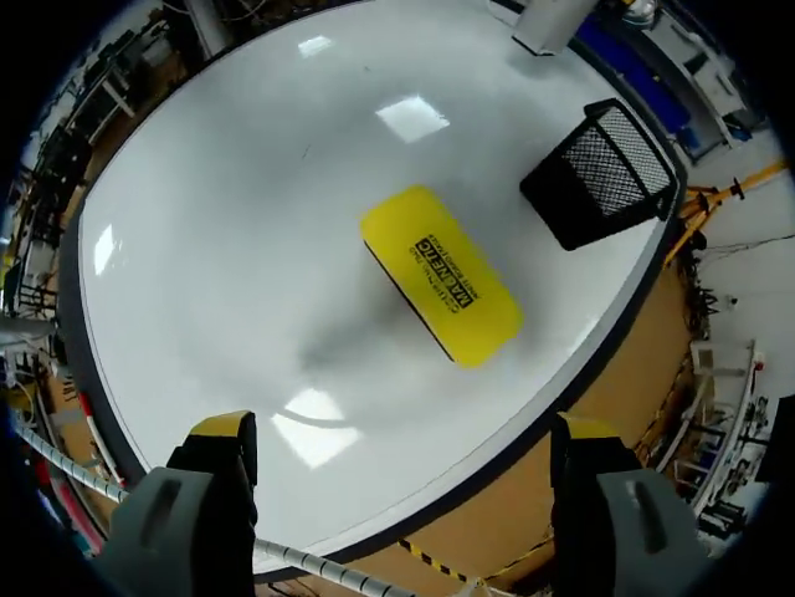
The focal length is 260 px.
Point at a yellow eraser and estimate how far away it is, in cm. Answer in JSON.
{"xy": [413, 235], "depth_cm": 14.5}
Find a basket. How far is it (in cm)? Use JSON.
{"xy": [605, 180], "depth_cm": 11.2}
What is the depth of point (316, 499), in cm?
15.2
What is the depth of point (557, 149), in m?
0.136
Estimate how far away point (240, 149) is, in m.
0.169
